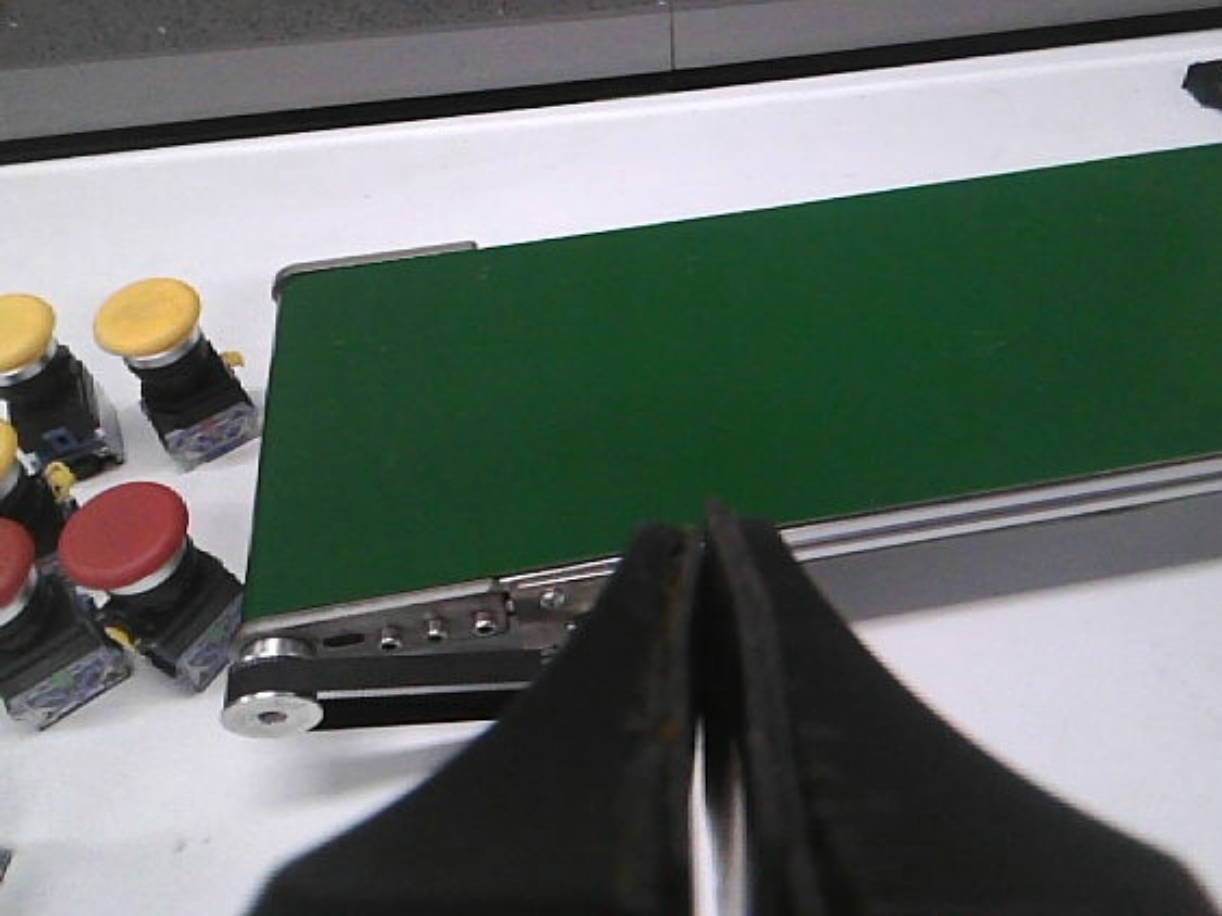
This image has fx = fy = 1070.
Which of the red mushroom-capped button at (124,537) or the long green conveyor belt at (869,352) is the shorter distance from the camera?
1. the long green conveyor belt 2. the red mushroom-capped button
2
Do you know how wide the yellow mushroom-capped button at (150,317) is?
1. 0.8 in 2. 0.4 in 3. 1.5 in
3
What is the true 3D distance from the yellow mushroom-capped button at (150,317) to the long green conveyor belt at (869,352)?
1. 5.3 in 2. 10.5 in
2
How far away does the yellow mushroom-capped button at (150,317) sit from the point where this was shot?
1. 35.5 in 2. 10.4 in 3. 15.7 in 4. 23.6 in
3
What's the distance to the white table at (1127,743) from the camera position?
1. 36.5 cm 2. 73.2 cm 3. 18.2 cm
1
